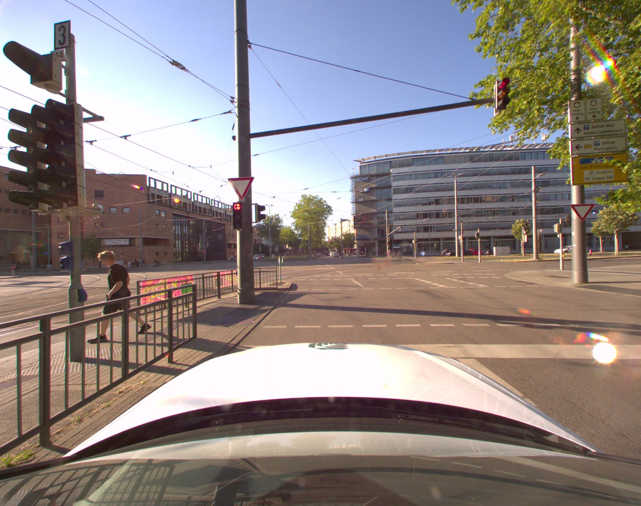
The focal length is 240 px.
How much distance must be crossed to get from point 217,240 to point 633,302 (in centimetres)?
8071

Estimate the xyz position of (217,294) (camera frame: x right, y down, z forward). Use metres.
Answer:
(-4.40, 1.74, 9.84)

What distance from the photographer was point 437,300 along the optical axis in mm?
7435

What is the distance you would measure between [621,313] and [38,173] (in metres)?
11.5

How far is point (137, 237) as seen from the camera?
174 feet

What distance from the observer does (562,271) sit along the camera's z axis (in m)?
14.9

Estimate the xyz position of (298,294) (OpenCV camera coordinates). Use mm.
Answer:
(-1009, 1605, 9094)

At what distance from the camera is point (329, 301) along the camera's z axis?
7.81 metres

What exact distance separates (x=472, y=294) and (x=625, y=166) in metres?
8.70

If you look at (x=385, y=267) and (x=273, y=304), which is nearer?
(x=273, y=304)

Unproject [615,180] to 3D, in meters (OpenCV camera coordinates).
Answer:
(11.97, -2.90, 9.90)

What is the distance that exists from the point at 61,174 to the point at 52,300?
10.5m

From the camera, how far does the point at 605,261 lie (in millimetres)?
21557

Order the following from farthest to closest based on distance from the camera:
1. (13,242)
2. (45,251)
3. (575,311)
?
(13,242) → (45,251) → (575,311)

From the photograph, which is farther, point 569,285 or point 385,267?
point 385,267

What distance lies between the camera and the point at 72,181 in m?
3.16

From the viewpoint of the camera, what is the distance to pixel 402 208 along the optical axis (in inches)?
2347

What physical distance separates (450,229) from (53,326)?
6420 centimetres

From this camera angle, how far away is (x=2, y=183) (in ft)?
161

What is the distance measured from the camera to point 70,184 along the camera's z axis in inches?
126

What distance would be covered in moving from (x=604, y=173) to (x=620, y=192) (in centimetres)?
103

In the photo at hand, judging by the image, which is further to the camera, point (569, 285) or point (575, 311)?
point (569, 285)

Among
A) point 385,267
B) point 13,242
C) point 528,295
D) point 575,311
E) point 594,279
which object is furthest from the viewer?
point 13,242
